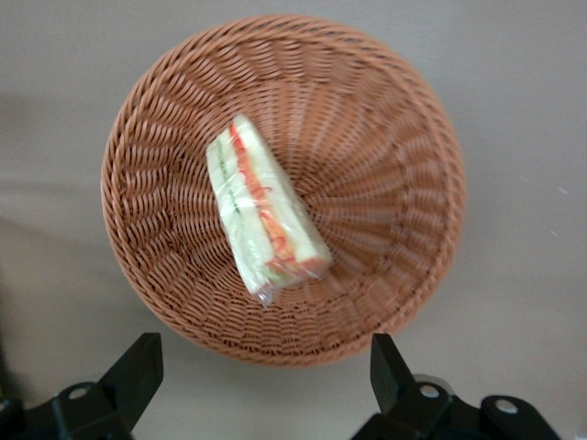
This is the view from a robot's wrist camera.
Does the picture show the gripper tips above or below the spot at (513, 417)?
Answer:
The gripper tips appear above the spot at (513, 417) in the picture.
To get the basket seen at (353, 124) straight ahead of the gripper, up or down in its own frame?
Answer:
You'd move up.
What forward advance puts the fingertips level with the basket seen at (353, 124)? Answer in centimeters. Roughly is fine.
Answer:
16 centimeters from the fingertips.
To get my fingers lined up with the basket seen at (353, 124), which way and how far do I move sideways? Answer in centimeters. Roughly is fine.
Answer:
It's 6 centimeters right.
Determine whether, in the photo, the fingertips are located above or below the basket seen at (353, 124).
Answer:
The fingertips appear below the basket seen at (353, 124) in the photo.
